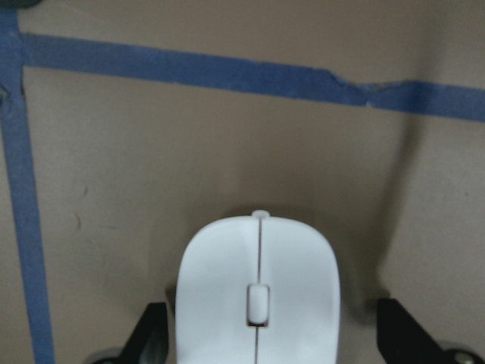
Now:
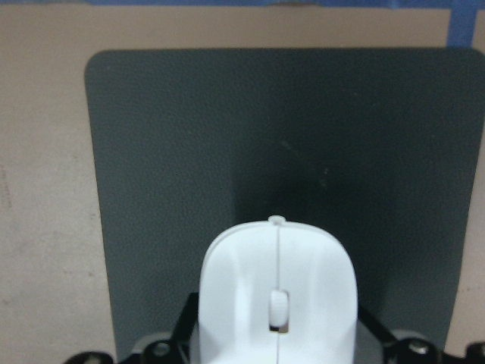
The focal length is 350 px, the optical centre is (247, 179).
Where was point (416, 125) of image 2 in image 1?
out of view
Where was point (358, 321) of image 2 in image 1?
on the gripper
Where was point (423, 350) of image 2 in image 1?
on the gripper
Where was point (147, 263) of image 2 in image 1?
out of view
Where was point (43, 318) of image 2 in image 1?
out of view
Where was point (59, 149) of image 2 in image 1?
out of view
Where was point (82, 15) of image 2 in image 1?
out of view
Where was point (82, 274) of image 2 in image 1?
out of view
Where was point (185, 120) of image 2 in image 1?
out of view
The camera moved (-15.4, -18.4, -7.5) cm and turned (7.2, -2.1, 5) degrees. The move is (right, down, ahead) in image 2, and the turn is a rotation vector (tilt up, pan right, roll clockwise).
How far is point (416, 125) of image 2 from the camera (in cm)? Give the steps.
Match in image 1: out of view, so can't triangulate
Estimated depth ≈ 14.5 cm
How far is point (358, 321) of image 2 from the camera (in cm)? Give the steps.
Match in image 1: it moves with the camera, so can't triangulate
Estimated depth ≈ 12.8 cm
